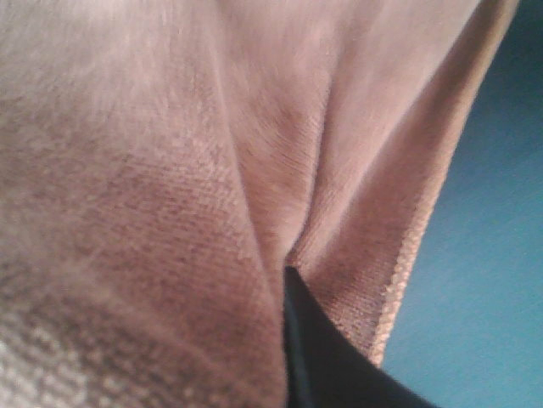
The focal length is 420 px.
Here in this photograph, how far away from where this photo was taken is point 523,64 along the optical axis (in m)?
0.181

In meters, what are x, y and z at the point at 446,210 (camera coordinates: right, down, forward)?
(0.085, 0.010, 0.206)

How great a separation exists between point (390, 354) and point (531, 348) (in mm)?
72

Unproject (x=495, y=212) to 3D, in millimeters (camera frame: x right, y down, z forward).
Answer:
(106, 11, 204)

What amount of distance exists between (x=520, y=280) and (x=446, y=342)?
51 mm

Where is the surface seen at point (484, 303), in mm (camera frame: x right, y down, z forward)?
(110, 59, 221)

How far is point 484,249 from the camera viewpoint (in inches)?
8.30

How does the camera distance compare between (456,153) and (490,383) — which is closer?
(456,153)

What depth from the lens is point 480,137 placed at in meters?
0.193

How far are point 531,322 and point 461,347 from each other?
0.037 m

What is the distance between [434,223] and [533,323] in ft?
0.252

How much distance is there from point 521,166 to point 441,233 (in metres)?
0.047

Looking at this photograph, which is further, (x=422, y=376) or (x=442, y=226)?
(x=422, y=376)

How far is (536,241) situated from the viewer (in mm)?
206

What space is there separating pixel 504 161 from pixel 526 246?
4.5 centimetres

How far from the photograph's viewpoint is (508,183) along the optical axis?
0.650ft

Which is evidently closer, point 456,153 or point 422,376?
point 456,153

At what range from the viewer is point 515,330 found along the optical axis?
0.734 ft

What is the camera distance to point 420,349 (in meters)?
0.235

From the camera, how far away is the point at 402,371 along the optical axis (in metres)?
0.241

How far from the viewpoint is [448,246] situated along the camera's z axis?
0.698 feet
